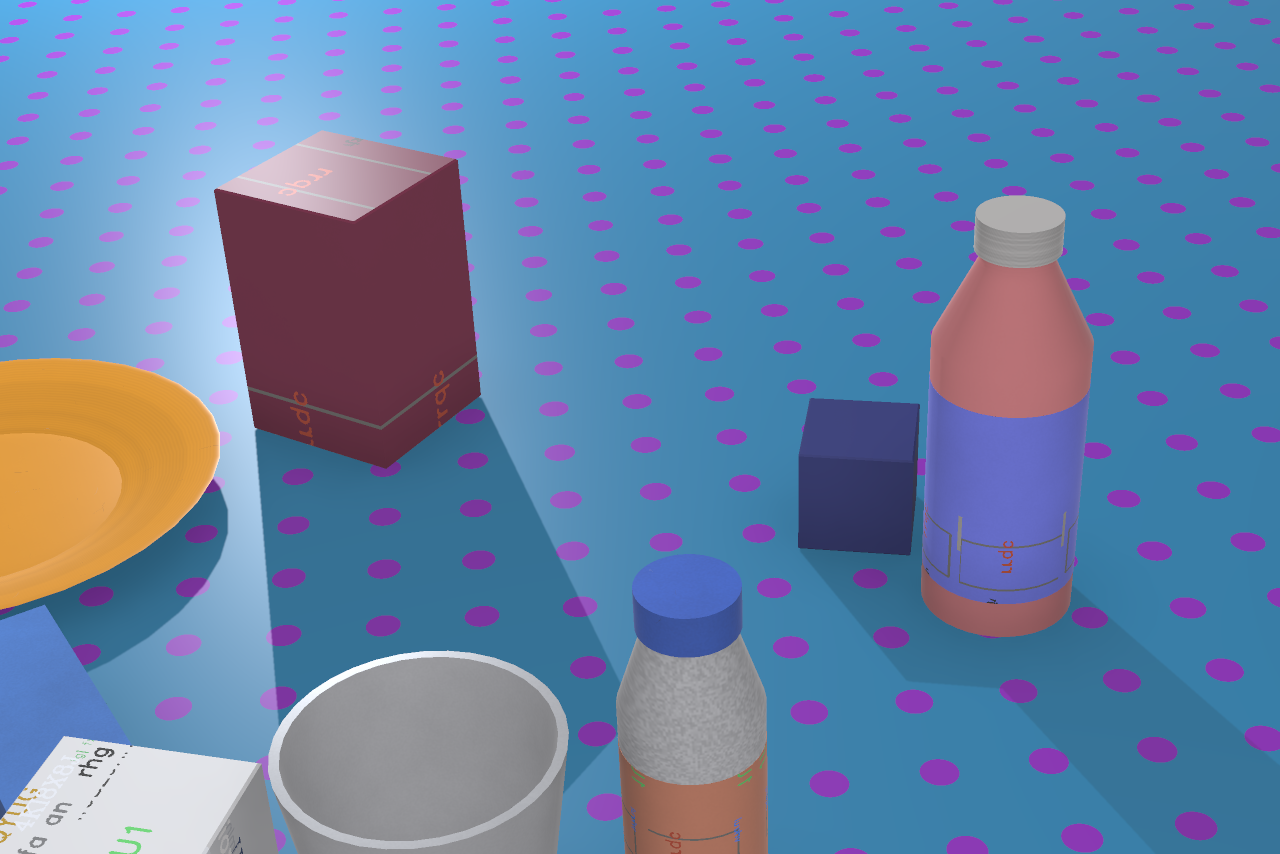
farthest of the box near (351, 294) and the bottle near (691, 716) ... box
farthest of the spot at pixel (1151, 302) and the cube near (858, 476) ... spot at pixel (1151, 302)
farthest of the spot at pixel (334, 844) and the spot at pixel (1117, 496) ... spot at pixel (1117, 496)
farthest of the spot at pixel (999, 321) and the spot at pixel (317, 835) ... spot at pixel (999, 321)
